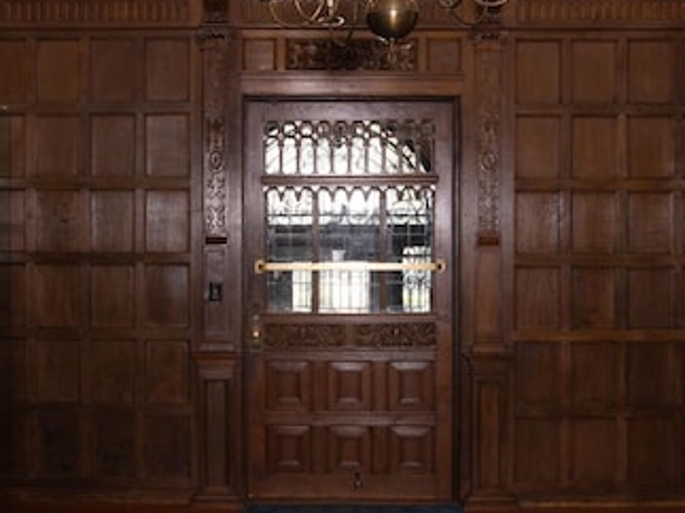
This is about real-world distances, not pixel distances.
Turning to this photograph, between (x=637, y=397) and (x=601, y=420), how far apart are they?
25cm

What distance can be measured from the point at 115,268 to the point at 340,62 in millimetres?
1726

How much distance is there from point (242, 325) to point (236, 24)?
5.60 ft

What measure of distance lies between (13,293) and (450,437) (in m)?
2.61

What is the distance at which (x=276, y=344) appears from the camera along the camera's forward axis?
6780 mm

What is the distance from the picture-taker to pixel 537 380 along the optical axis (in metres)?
6.57

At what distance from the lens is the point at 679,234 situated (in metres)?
6.48

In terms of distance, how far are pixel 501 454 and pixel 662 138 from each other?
2.02m

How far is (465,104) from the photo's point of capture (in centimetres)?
654

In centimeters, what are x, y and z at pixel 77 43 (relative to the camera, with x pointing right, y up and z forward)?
(-149, 121, 672)

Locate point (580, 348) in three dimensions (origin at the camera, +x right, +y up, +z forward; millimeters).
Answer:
(1357, -530, 6546)

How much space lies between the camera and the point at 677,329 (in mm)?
6489

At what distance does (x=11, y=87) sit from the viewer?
22.1ft

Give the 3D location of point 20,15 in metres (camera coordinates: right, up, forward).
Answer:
(-1.80, 1.36, 6.72)

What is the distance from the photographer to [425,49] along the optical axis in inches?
258

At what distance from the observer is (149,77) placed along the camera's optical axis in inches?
263

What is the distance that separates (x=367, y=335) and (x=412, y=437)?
2.11 ft

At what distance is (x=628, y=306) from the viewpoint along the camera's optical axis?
651 cm
